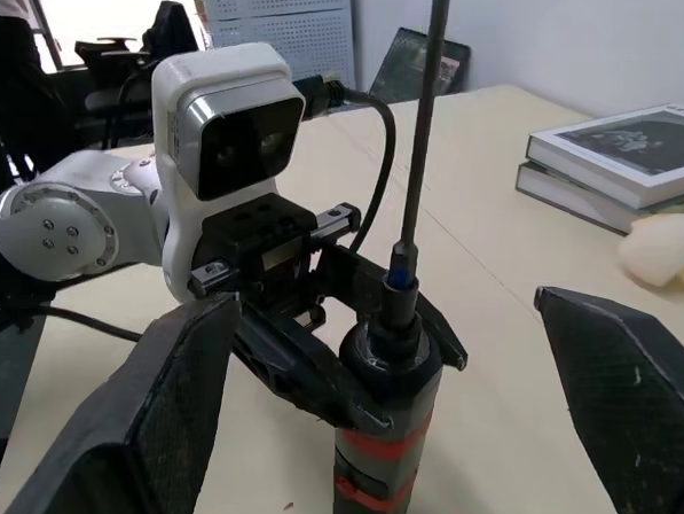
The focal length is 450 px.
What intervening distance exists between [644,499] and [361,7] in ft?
4.700

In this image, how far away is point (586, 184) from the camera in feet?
1.520

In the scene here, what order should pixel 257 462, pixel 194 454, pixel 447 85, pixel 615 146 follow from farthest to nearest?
pixel 447 85
pixel 615 146
pixel 257 462
pixel 194 454

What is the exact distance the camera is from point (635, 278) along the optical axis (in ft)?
1.300

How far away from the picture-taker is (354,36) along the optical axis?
1371 millimetres

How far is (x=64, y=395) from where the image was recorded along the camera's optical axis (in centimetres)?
31.9

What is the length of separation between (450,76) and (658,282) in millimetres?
697

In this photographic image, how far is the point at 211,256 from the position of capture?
0.185 m

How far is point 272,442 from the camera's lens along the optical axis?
277 millimetres

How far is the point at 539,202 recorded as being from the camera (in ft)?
1.677

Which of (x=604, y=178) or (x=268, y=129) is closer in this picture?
(x=268, y=129)

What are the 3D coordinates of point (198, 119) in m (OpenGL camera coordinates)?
(-0.045, 0.044, -0.145)

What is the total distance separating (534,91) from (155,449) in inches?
34.65

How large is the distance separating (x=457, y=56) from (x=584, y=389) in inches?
38.35

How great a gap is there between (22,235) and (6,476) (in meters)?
0.155

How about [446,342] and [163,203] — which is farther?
[163,203]

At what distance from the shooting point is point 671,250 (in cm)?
36.8

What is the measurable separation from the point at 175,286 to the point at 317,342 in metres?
0.081

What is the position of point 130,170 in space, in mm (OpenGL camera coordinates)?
(-107, 44, -231)

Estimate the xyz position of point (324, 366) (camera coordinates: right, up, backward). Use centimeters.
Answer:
(-0.5, -3.4, -13.9)

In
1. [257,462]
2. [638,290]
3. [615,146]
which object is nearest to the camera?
[257,462]

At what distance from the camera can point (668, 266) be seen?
0.370 meters

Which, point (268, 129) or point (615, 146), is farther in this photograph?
point (615, 146)
